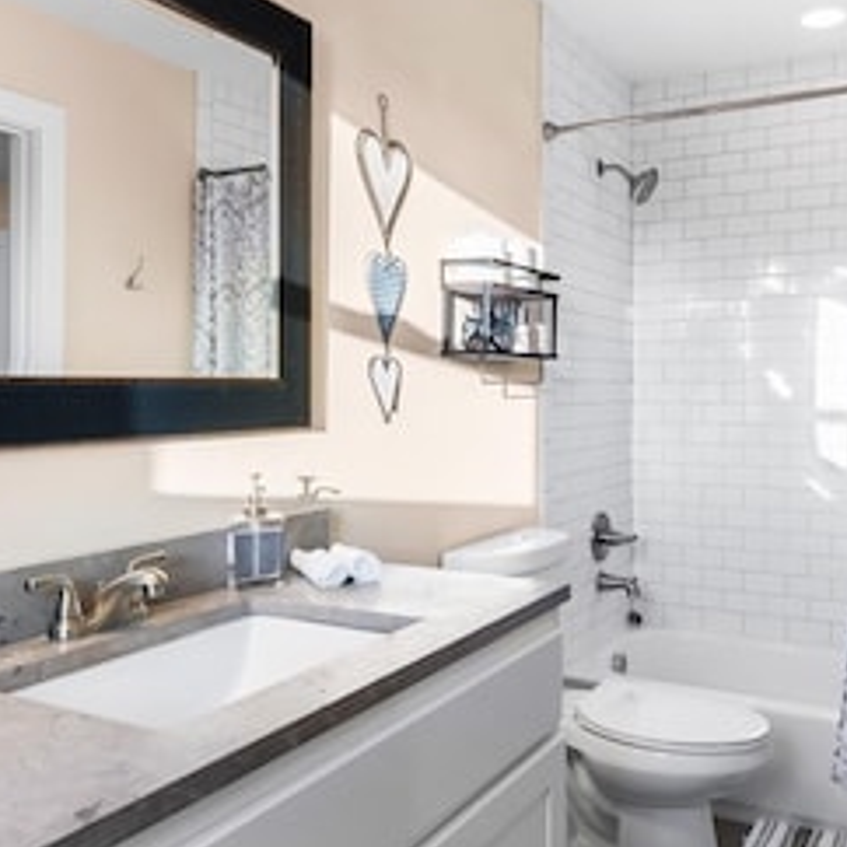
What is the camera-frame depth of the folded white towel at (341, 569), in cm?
171.0
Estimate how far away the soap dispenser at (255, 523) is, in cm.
167.6
